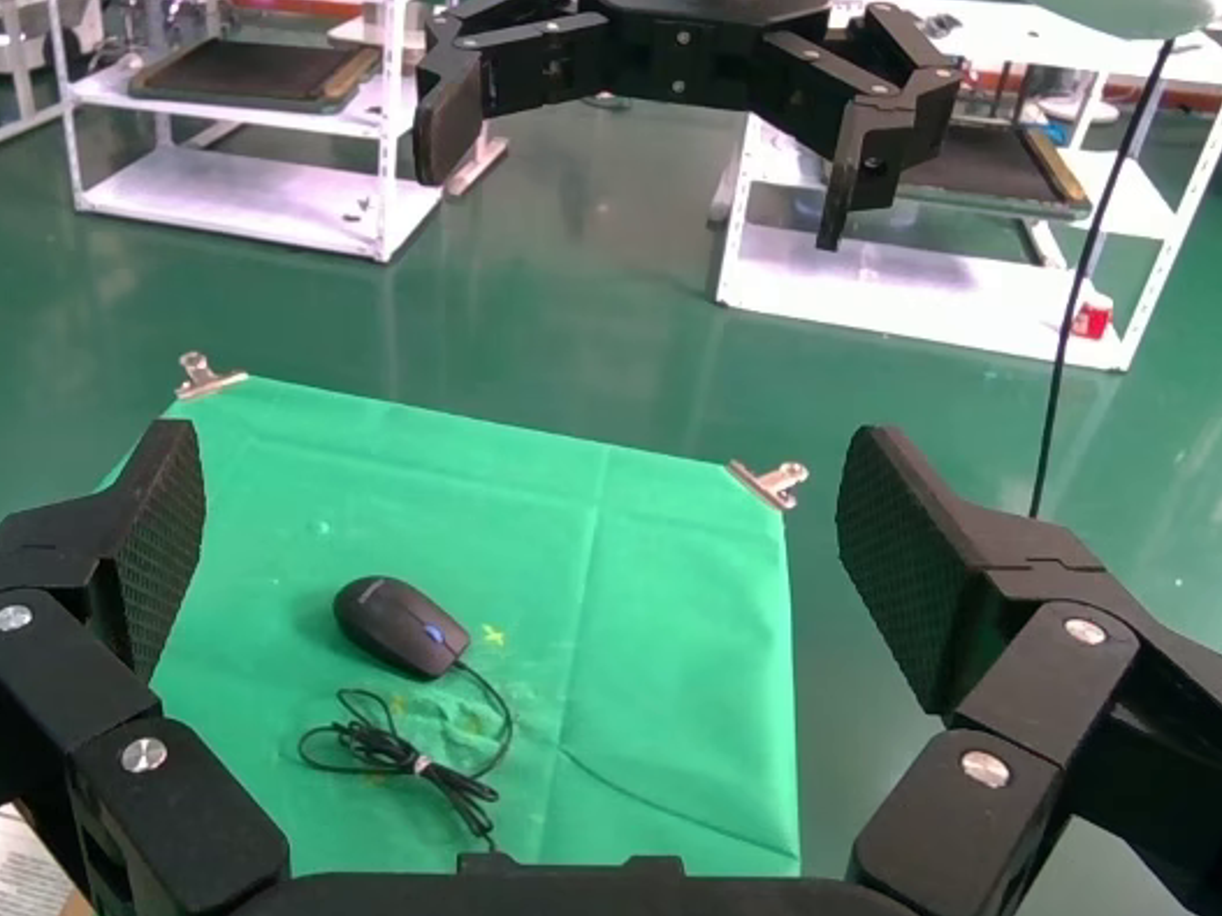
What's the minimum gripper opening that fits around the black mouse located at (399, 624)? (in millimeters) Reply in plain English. To fit around the black mouse located at (399, 624), the fingers should spread 56 mm.
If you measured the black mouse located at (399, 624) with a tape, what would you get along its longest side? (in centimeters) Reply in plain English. The longest side of the black mouse located at (399, 624) is approximately 9.7 cm.
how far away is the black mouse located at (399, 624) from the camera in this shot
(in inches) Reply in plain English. The distance from the camera to the black mouse located at (399, 624) is 27.5 in.
